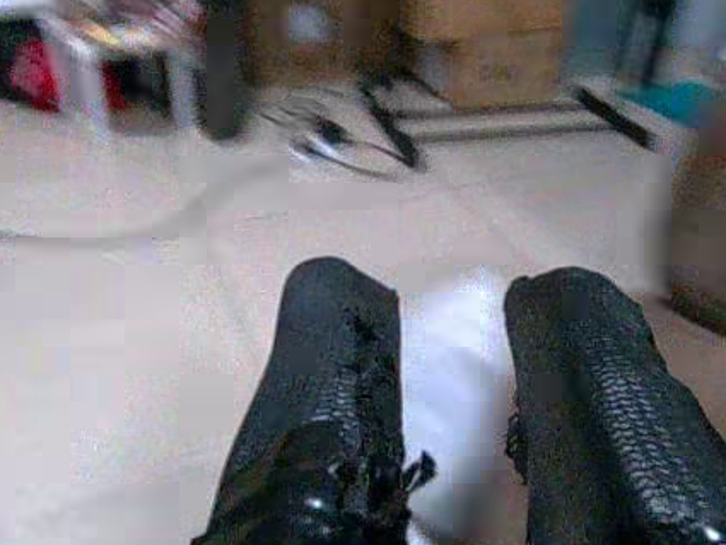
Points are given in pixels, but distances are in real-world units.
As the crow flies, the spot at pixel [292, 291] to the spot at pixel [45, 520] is 917 millimetres.
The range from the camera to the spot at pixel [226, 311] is 1173 millimetres.
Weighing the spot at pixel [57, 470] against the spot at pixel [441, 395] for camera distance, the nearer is the spot at pixel [441, 395].
